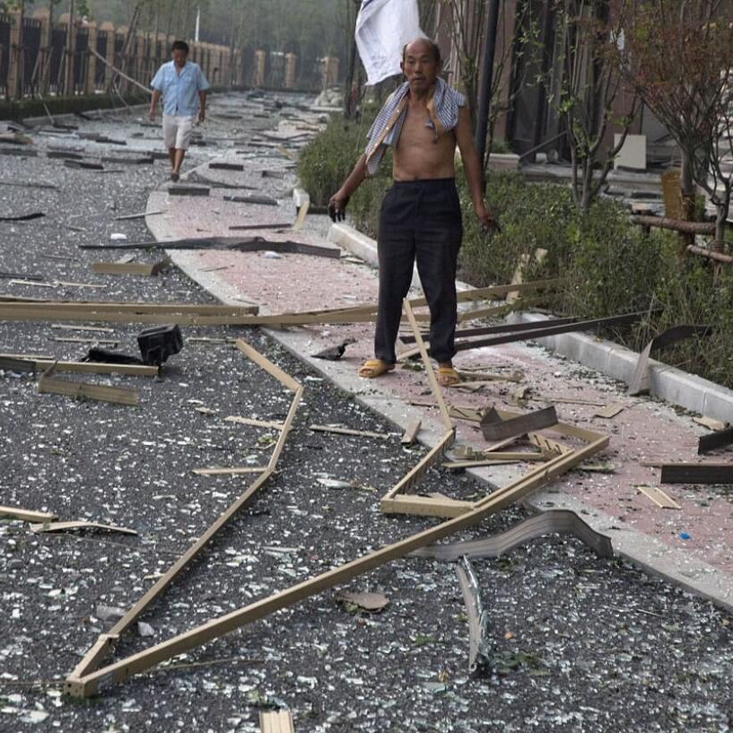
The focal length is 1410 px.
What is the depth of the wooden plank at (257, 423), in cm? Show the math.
Opposite edges: (225, 418), (282, 426)
Actual size ≈ 29.5 cm
Size in the image = √((282 − 225)² + (426 − 418)²) = 58 px
Depth = focal length × actual size ÷ size in the image = 1410 × 29.5 ÷ 58 = 717.2 cm
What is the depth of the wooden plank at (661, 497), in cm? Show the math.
Opposite edges: (643, 485), (676, 509)
Actual size ≈ 17.9 cm
Size in the image = √((676 − 643)² + (509 − 485)²) = 41 px
Depth = focal length × actual size ÷ size in the image = 1410 × 17.9 ÷ 41 = 615.6 cm
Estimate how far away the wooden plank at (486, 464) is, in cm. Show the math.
Opposite edges: (444, 466), (515, 459)
Actual size ≈ 33.3 cm
Size in the image = √((515 − 444)² + (466 − 459)²) = 71 px
Depth = focal length × actual size ÷ size in the image = 1410 × 33.3 ÷ 71 = 661.3 cm
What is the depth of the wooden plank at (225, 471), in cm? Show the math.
Opposite edges: (192, 472), (265, 470)
Actual size ≈ 32.1 cm
Size in the image = √((265 − 192)² + (472 − 470)²) = 73 px
Depth = focal length × actual size ÷ size in the image = 1410 × 32.1 ÷ 73 = 620.0 cm
